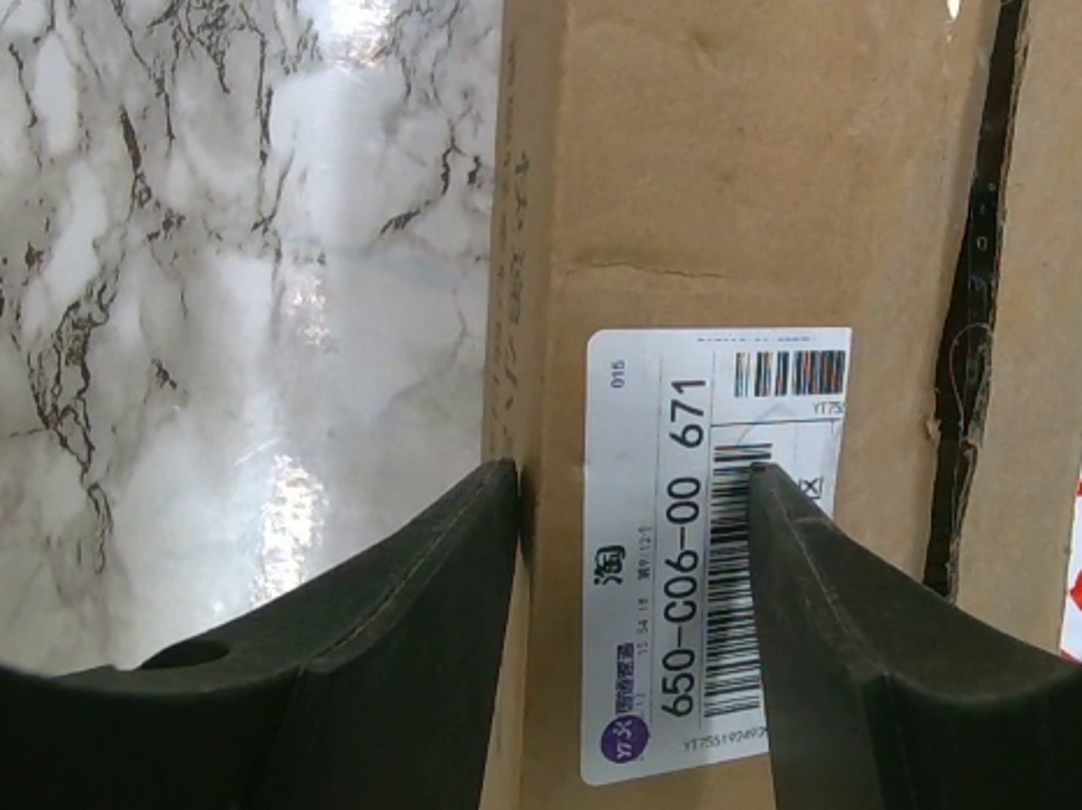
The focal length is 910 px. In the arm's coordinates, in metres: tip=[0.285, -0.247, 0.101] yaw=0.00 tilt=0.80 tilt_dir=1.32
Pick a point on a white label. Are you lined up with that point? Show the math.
White label: pixel (695, 407)
Where the gripper would land if it went straight down: (629, 485)
Gap right in the image ≈ 0.008 m
Gap up in the image ≈ 0.014 m
Image right, in the arm's axes = (cos(yaw), sin(yaw)) = (cos(0.00), sin(0.00)) = (1.000, 0.000)
Image up, in the arm's axes = (-sin(yaw), cos(yaw)) = (0.000, 1.000)
Move = gap right × image right + gap up × image up = 0.008 × (1.000, 0.000) + 0.014 × (0.000, 1.000) = (0.008, 0.014) m
New position = tip + move = (0.285, -0.247) + (0.008, 0.014) = (0.293, -0.233) m
Distance to move = √(0.008² + 0.014²) = 0.016 m
Lined up (within 0.02 m)? 0.016 < 0.02, so yes
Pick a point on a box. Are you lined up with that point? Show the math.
Box: pixel (746, 47)
Where the gripper would land if it went straight down: (629, 485)
Gap right in the image ≈ 0.016 m
Gap up in the image ≈ 0.067 m
Image right, in the arm's axes = (cos(yaw), sin(yaw)) = (cos(0.00), sin(0.00)) = (1.000, 0.000)
Image up, in the arm's axes = (-sin(yaw), cos(yaw)) = (0.000, 1.000)
Move = gap right × image right + gap up × image up = 0.016 × (1.000, 0.000) + 0.067 × (0.000, 1.000) = (0.016, 0.067) m
New position = tip + move = (0.285, -0.247) + (0.016, 0.067) = (0.301, -0.180) m
Distance to move = √(0.016² + 0.067²) = 0.069 m
Lined up (within 0.02 m)? 0.069 ≥ 0.02, so no
